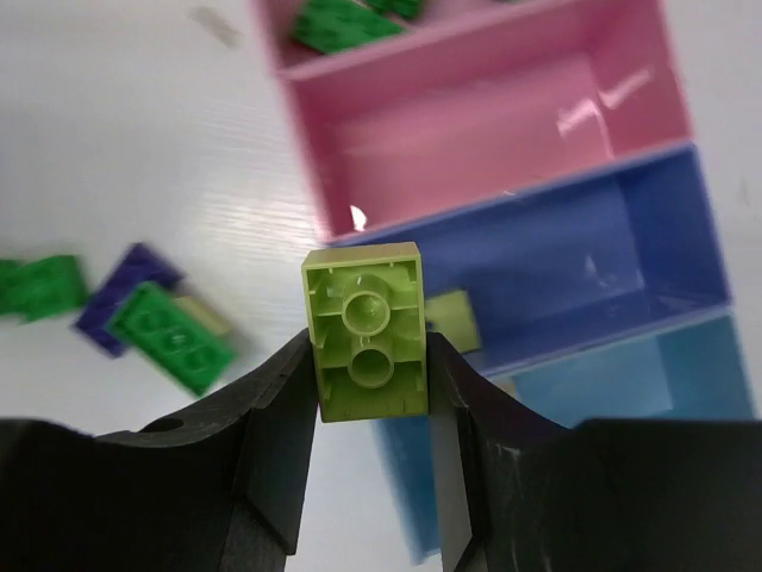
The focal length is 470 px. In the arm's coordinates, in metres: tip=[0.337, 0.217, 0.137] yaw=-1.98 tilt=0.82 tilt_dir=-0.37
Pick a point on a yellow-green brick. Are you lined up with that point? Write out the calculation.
Yellow-green brick: at (363, 291)
Spot straight below the gripper: (373, 342)
Gap right in the image: about 0.000 m
Gap up in the image: about 0.018 m
Image right, in the arm's axes = (cos(yaw), sin(yaw)) = (cos(-1.98), sin(-1.98)) = (-0.398, -0.917)
Image up, in the arm's axes = (-sin(yaw), cos(yaw)) = (0.917, -0.398)
Move = gap right * image right + gap up * image up = 0.000 * (-0.398, -0.917) + 0.018 * (0.917, -0.398) = (0.017, -0.007) m
Goal = tip + move = (0.337, 0.217) + (0.017, -0.007) = (0.354, 0.210) m
Length of the move = sqrt(0.017^2 + (-0.007)^2) = 0.018 m
Lined up (within 0.02 m)? 0.018 < 0.02, so yes
